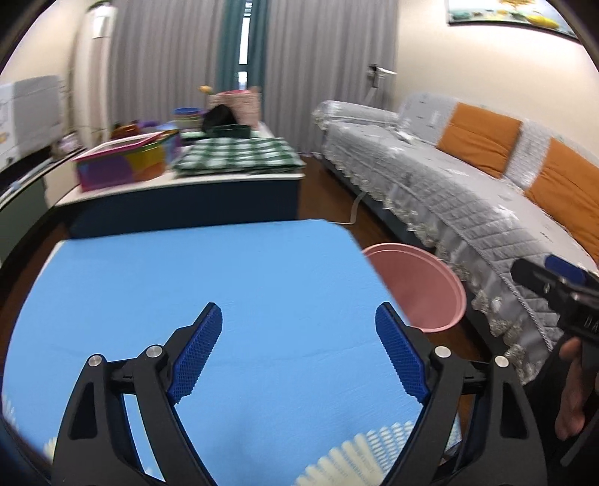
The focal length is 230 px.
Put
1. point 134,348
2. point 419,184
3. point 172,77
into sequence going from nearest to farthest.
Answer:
1. point 134,348
2. point 419,184
3. point 172,77

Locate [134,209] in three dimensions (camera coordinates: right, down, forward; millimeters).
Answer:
(-331, -69, 371)

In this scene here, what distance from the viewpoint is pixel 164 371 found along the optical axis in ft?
0.20

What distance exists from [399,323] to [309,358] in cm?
18.1

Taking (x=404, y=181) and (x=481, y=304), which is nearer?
(x=481, y=304)

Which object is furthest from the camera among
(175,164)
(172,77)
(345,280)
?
(172,77)

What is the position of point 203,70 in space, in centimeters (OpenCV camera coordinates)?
(-86.1, -154.8, 148.6)

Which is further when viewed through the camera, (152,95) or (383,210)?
(152,95)

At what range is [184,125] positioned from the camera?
2.395 feet

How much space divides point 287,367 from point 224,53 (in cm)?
227.7

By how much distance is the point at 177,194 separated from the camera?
1.258 ft

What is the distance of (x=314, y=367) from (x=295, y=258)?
19.1cm

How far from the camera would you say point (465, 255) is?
57.6 centimetres

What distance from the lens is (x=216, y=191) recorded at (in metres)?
0.40

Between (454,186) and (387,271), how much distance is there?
384mm

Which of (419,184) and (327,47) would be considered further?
(327,47)

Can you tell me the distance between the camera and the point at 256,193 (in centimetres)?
42.4

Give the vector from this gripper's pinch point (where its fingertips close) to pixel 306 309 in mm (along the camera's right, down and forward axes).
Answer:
(9, 52, 168)

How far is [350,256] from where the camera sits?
1.306 feet

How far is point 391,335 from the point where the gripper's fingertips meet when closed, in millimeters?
57

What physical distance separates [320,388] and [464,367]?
191 millimetres

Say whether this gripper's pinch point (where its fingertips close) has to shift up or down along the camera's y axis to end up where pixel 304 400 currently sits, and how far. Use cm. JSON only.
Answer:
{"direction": "down", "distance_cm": 12.5}

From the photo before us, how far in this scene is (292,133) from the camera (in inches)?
81.74

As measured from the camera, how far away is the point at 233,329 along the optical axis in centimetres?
26.0

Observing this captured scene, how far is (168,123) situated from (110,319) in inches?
34.86

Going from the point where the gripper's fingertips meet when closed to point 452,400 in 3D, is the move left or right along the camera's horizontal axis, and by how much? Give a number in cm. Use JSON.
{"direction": "right", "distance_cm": 4.4}

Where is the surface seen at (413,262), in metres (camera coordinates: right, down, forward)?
(0.270, 0.044, 0.500)
